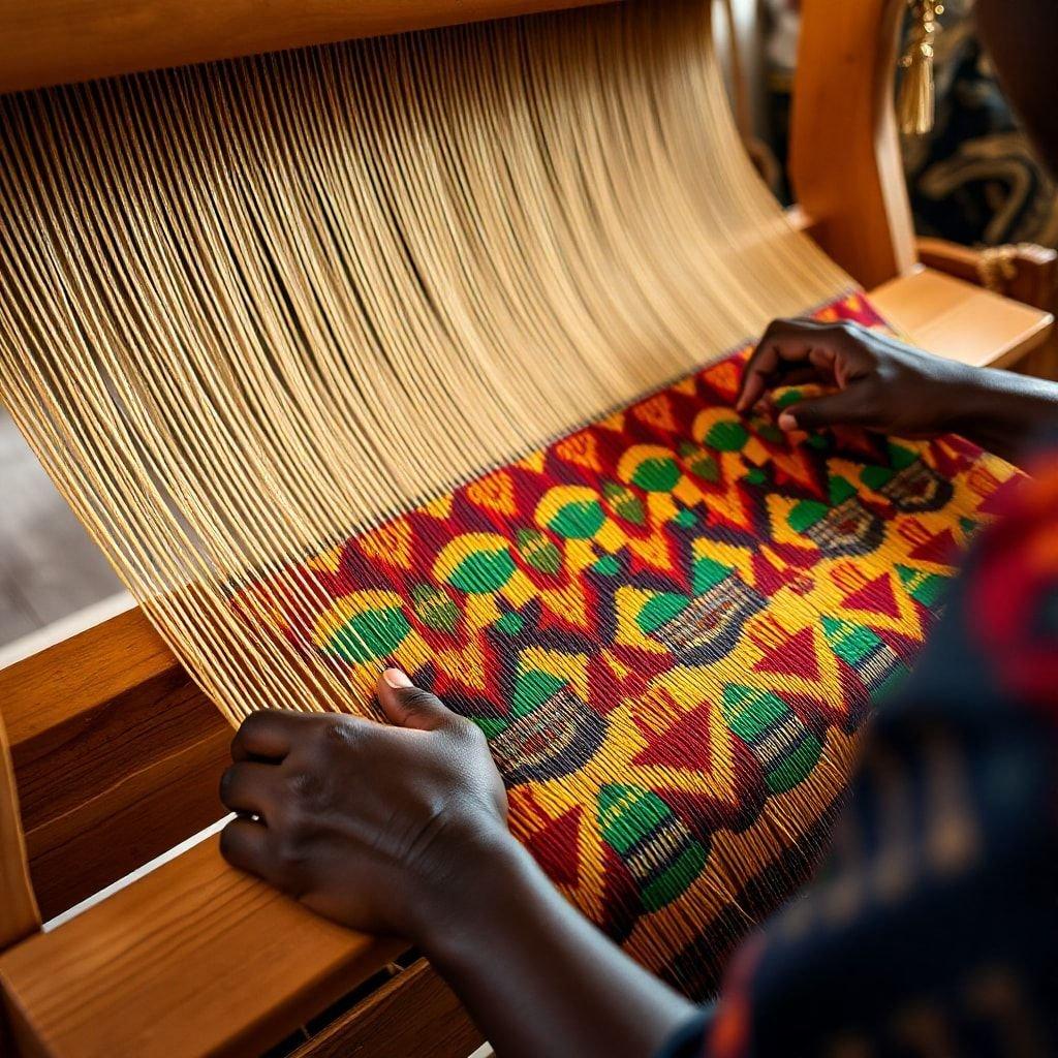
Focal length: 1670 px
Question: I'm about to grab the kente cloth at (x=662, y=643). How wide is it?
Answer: 380 millimeters

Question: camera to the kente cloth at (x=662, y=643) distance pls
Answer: 914 millimeters

